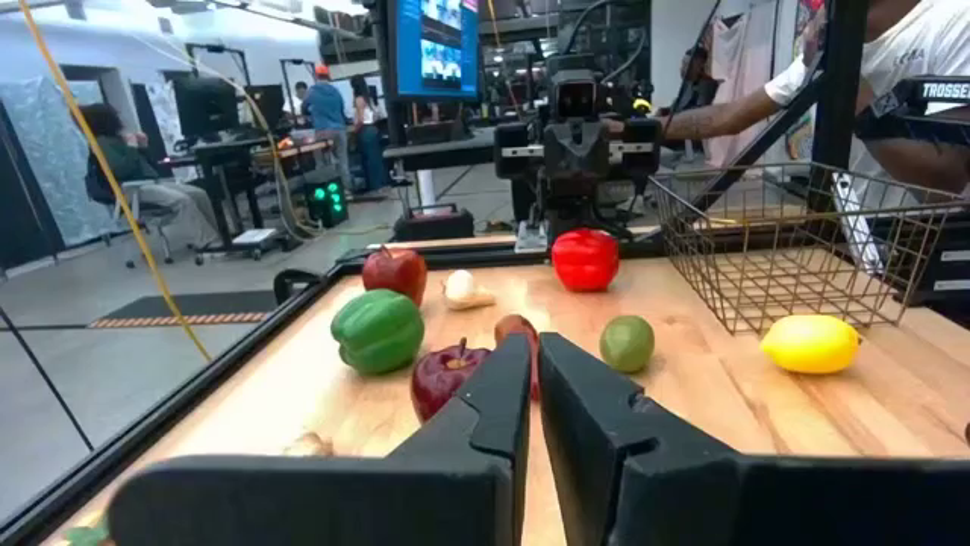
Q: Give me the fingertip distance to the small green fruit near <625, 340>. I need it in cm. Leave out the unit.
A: 35.0
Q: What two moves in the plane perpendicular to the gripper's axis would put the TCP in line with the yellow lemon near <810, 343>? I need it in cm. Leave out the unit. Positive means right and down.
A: (25.6, 13.4)
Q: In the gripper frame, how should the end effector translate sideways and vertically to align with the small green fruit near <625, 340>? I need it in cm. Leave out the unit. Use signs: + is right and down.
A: (11.1, 14.7)
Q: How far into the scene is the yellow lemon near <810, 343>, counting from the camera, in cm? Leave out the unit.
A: 40.4
